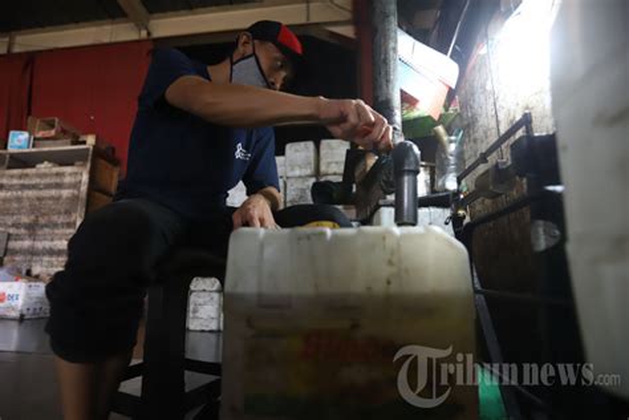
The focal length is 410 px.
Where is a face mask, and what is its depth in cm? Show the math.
Position in the image: (248, 72)
Endpoints: (231, 63), (270, 85)
Apparent span = √((270 - 231)² + (85 - 63)²) = 45 px
Physical span ≈ 11.1 cm
Depth = focal length × physical span / apparent span = 410 × 11.1 / 45 = 101.1 cm
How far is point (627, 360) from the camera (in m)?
0.50
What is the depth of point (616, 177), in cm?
50.2
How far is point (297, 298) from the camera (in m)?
0.60
